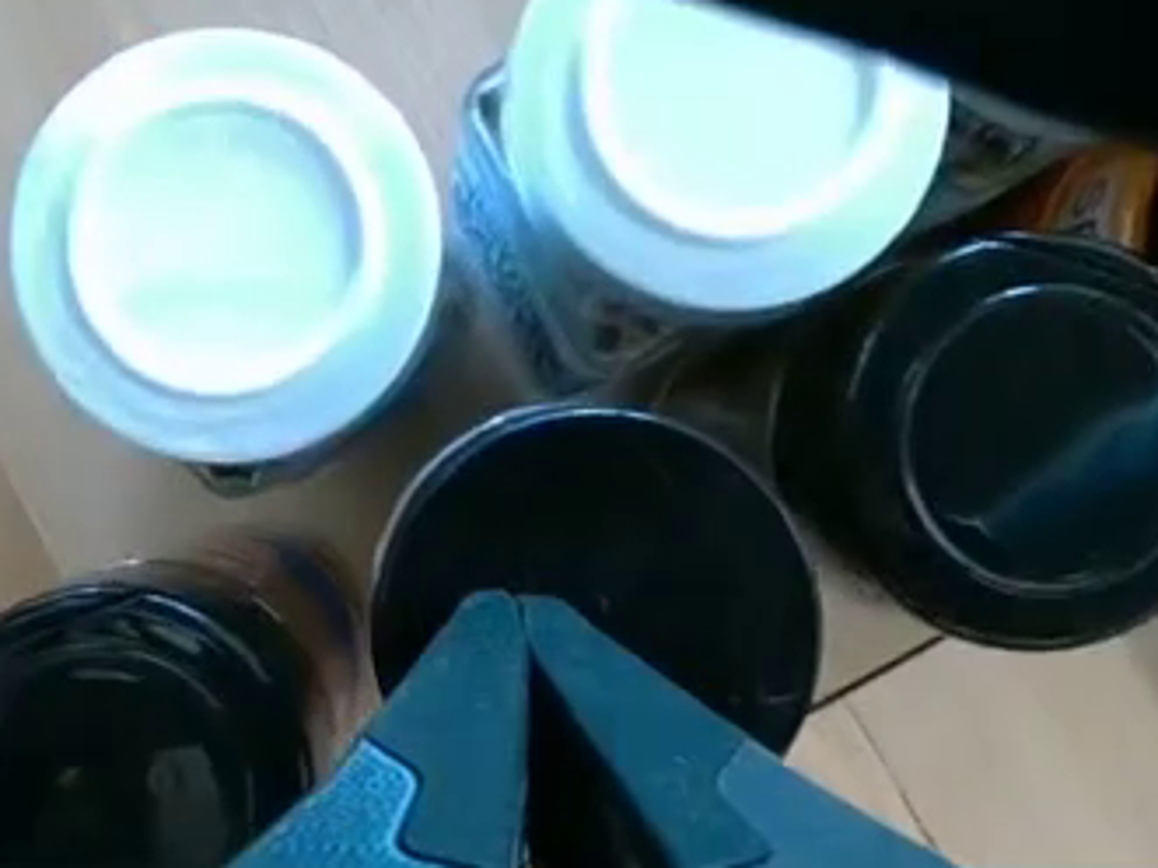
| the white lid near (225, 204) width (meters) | 0.043 |
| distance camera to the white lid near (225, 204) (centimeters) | 11.3 |
